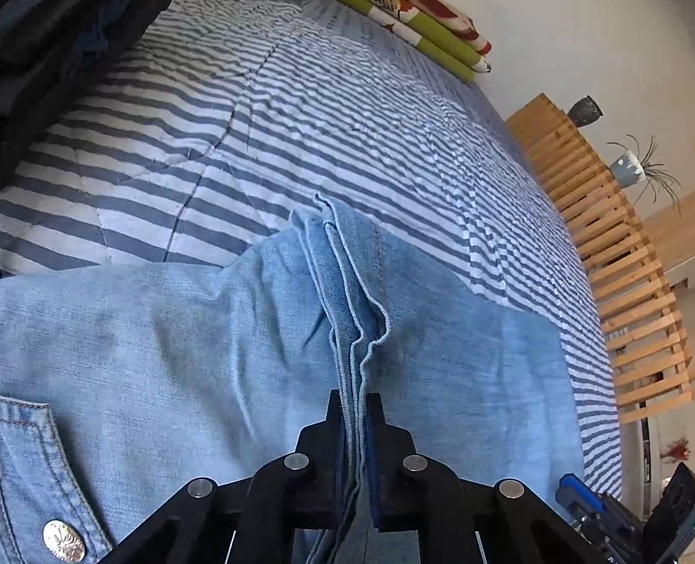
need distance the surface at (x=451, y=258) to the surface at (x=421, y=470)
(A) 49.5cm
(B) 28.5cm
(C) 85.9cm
(B) 28.5cm
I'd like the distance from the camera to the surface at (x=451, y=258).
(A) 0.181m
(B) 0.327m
(B) 0.327m
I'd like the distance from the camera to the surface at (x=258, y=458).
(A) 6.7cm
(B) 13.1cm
(B) 13.1cm
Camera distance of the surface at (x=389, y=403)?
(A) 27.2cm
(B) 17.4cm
(B) 17.4cm
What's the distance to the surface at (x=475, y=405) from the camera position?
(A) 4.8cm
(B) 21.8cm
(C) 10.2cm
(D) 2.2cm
(B) 21.8cm
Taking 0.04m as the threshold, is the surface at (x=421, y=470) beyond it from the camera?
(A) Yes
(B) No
(A) Yes
